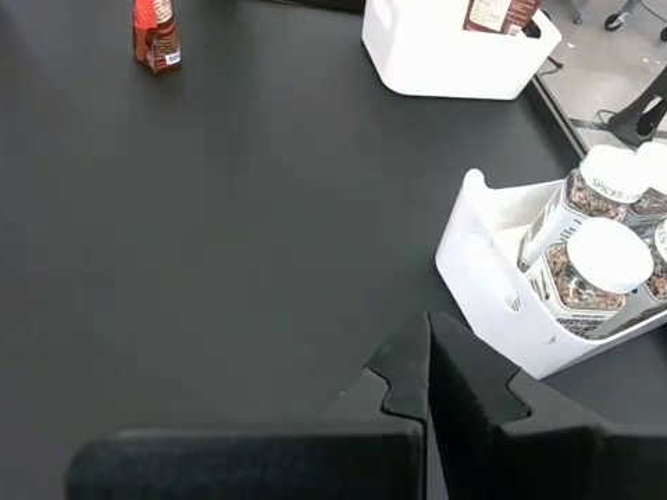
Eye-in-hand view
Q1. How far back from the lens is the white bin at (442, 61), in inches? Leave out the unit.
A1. 18.3

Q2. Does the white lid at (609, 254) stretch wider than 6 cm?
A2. No

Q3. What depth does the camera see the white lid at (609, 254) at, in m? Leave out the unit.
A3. 0.249

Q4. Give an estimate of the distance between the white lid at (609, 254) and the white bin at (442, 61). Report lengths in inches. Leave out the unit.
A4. 11.8

